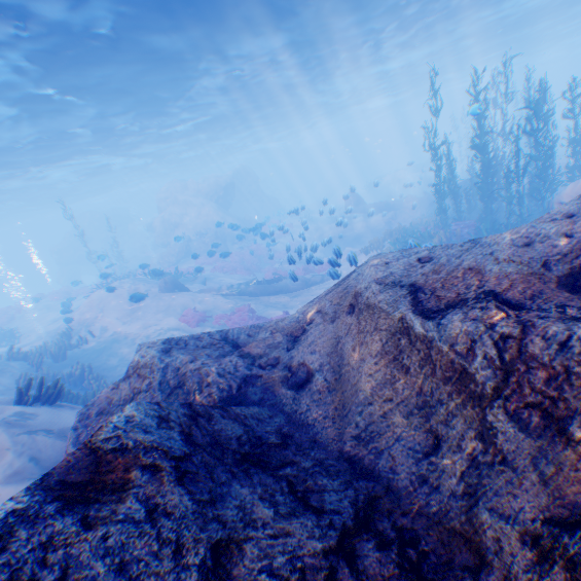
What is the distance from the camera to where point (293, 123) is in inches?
1717

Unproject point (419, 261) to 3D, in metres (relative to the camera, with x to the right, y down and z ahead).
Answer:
(1.79, -0.39, 4.51)

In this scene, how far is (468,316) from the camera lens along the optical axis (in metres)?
3.29

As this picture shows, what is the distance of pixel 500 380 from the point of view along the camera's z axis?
2859 mm

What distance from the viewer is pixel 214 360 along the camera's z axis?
496 centimetres

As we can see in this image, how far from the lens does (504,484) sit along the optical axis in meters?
2.57

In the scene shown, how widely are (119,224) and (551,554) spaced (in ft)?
180

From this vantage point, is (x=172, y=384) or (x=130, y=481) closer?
(x=130, y=481)

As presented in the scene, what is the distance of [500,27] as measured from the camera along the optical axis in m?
27.5

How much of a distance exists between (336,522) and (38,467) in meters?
5.73

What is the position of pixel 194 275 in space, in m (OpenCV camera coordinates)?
(-7.23, -1.10, 25.50)

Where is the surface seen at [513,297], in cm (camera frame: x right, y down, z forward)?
(230, 8, 328)

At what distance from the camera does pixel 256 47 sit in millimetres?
18122

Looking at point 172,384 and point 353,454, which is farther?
point 172,384

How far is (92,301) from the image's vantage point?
20.4 m

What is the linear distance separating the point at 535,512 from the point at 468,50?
4213 cm

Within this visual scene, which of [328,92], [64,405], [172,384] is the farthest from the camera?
[328,92]

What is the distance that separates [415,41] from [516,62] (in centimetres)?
3562

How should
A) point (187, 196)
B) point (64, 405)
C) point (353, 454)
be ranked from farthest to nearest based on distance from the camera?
point (187, 196)
point (64, 405)
point (353, 454)

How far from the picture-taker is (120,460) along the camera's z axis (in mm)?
2721

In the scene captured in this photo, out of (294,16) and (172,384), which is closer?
(172,384)

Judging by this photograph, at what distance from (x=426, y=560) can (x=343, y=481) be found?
2.95 feet

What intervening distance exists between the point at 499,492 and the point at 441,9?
2675 cm
